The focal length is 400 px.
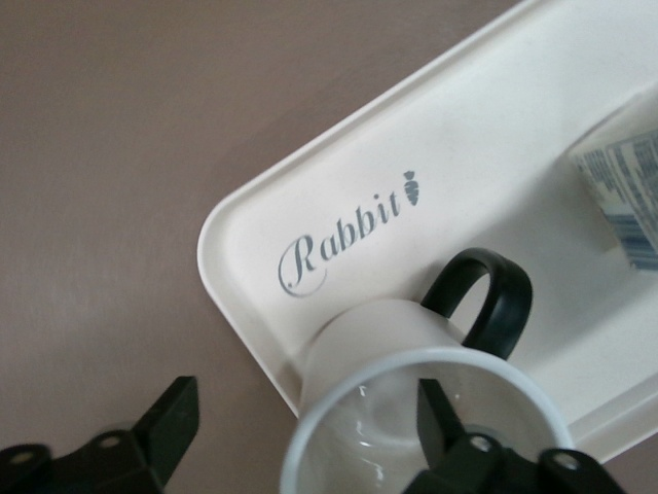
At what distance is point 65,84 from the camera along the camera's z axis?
193 mm

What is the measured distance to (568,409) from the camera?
21.4 centimetres

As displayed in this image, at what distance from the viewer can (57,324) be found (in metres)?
0.207

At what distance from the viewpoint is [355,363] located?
0.428 ft

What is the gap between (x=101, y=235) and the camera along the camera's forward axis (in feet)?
0.662

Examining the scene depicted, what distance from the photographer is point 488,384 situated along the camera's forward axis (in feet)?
0.547

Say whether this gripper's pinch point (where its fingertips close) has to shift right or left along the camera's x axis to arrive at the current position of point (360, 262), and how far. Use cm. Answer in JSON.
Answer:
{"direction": "right", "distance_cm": 2.5}

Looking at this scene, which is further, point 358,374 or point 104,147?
point 104,147

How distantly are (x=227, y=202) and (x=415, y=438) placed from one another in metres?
0.157

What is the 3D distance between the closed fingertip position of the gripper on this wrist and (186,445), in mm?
48

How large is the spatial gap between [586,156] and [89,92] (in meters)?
0.240

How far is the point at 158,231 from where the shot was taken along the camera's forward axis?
0.202 metres

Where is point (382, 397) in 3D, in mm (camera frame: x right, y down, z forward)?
(27, 77, 209)

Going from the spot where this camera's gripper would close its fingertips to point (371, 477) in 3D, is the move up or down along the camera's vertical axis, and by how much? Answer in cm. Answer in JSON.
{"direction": "down", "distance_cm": 5.4}

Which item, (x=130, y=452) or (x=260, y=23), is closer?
(x=130, y=452)

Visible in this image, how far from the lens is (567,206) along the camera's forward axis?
0.202 m

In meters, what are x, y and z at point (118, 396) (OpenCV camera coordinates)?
(-0.115, 0.078, 0.212)

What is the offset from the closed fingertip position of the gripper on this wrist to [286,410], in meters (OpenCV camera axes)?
(-0.014, 0.023, 0.050)

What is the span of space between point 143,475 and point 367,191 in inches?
5.89

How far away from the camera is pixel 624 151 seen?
160mm

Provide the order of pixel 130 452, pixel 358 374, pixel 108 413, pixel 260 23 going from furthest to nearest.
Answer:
pixel 108 413, pixel 260 23, pixel 358 374, pixel 130 452

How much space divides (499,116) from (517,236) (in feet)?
0.198

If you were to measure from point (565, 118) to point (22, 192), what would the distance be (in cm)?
27.5

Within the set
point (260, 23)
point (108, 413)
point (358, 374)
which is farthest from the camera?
point (108, 413)

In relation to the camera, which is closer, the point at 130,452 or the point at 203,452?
the point at 130,452

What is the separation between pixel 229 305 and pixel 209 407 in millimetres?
60

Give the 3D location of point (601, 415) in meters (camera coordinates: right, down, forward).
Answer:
(0.147, 0.089, 0.215)
